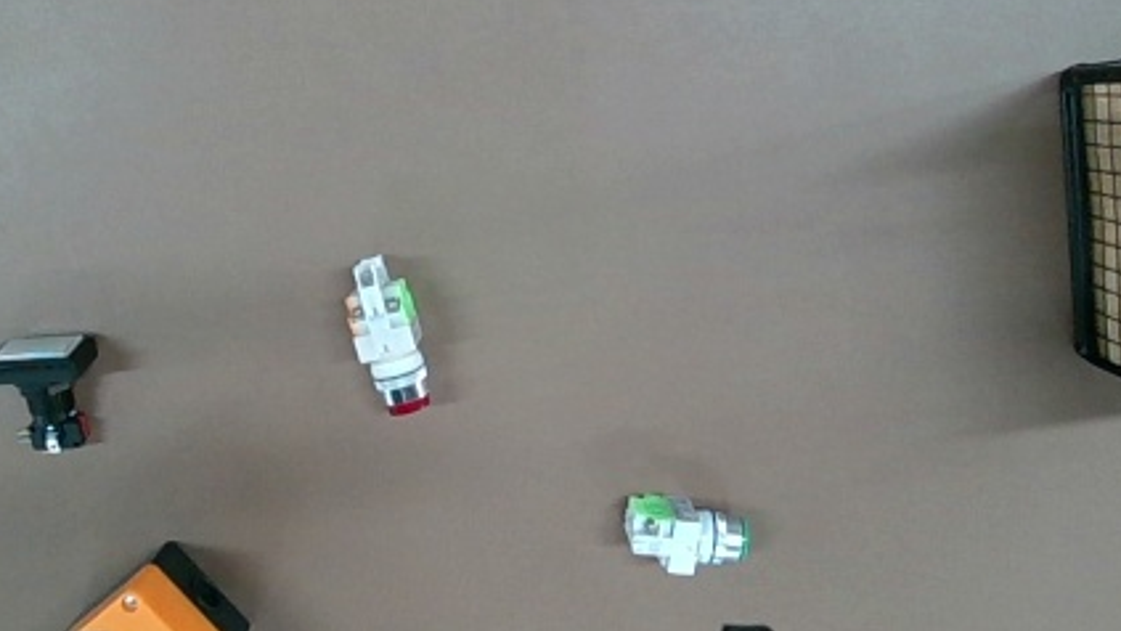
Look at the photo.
<question>From the camera's view, is it untrue that the green-capped switch at x=685, y=534 is not to the left of the black switch at x=43, y=388?</question>
<answer>no</answer>
<question>To move the view from the green-capped switch at x=685, y=534 over to the red button at x=388, y=340, should the frame pan right or left?</question>
<answer>left</answer>
<question>Which object has less sideways clearance from the picture's right border, the red button at x=388, y=340 or the black switch at x=43, y=388?</question>
<answer>the red button</answer>
